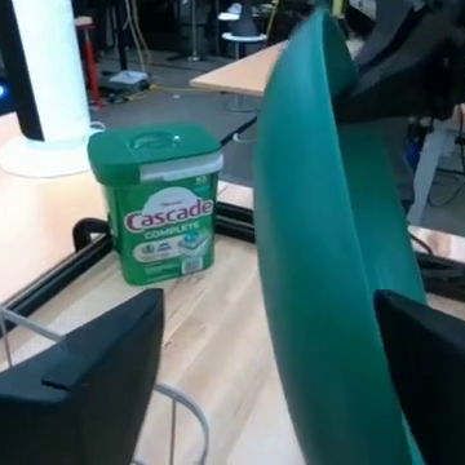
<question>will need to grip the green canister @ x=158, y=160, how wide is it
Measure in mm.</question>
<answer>roughly 144 millimetres</answer>
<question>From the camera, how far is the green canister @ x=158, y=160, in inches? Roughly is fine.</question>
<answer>roughly 20 inches</answer>
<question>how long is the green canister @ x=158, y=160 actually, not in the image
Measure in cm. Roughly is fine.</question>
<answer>roughly 22 centimetres</answer>
